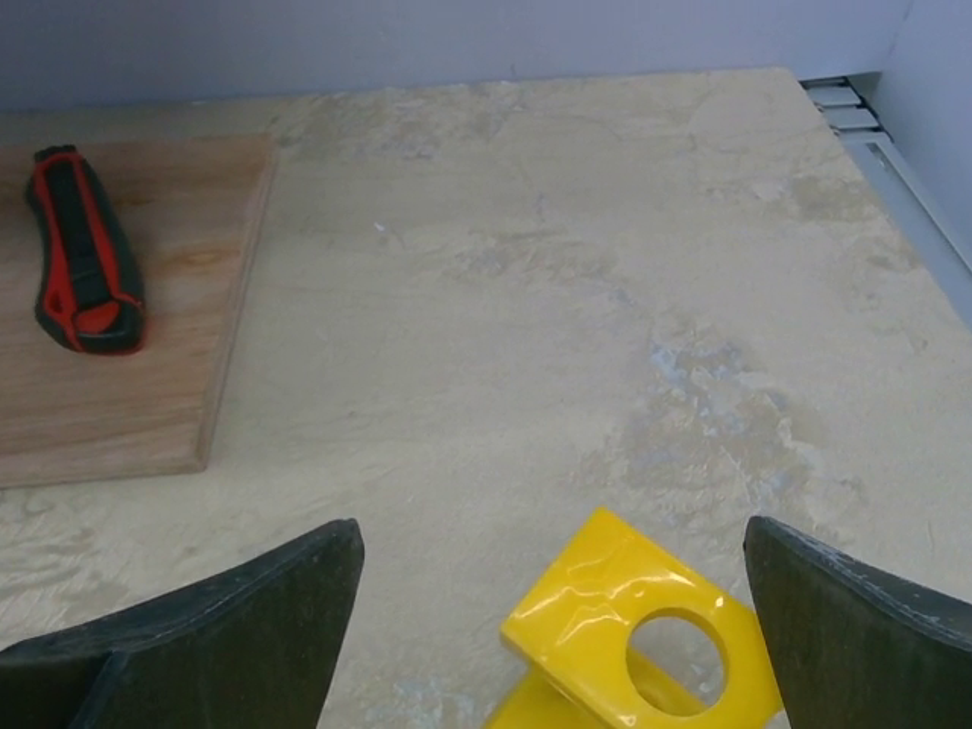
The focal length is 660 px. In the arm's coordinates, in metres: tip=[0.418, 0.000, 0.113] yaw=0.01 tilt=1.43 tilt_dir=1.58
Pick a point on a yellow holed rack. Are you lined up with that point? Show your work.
Yellow holed rack: pixel (617, 646)
Where the gripper would land, going straight down: (548, 558)
Gap right in the picture ≈ 0.015 m
Gap up in the picture ≈ -0.021 m
Picture right, in the arm's axes = (cos(yaw), sin(yaw)) = (cos(0.01), sin(0.01)) = (1.000, 0.010)
Picture up, in the arm's axes = (-sin(yaw), cos(yaw)) = (-0.010, 1.000)
Move = gap right * picture right + gap up * picture up = 0.015 * (1.000, 0.010) + (-0.021) * (-0.010, 1.000) = (0.015, -0.021) m
Target = tip + move = (0.418, 0.000) + (0.015, -0.021) = (0.433, -0.021) m
Length of the move = sqrt(0.015^2 + (-0.021)^2) = 0.026 m
Lined up (within 0.02 m)? 0.026 >= 0.02, so no
